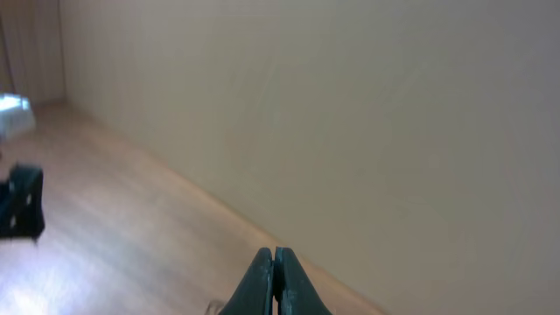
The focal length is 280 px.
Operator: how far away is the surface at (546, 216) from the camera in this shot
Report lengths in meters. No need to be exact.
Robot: 0.37 m
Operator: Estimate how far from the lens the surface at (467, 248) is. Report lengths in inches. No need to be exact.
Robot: 17 in
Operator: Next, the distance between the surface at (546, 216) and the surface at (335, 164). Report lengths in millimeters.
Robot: 286 mm
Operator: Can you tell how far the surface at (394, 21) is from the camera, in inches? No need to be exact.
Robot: 14 in
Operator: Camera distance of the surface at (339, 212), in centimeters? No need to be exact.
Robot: 52 cm
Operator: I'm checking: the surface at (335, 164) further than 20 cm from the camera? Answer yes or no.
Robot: Yes
